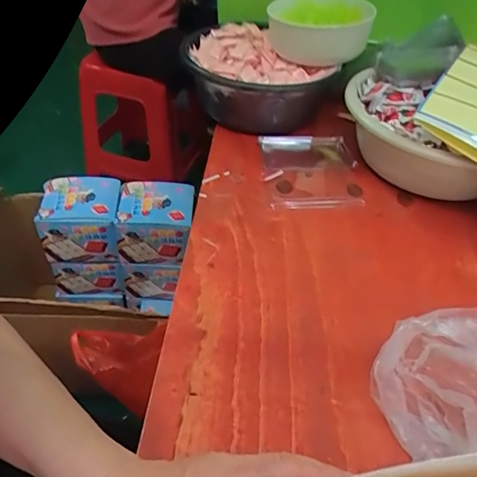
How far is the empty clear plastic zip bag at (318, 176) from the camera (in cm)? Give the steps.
Edge pixels: (263, 162), (357, 163)
Actual size ~ 13.8 cm
Apparent size = sqrt((357 - 263)**2 + (163 - 162)**2) = 94 px
Focal length ~ 440 px
Distance = focal length * actual size / apparent size = 440 * 13.8 / 94 = 64.6 cm
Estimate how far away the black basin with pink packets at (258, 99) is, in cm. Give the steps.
Edge pixels: (180, 48), (326, 94)
Actual size ~ 26.3 cm
Apparent size = sqrt((326 - 180)**2 + (94 - 48)**2) = 153 px
Distance = focal length * actual size / apparent size = 440 * 26.3 / 153 = 75.6 cm
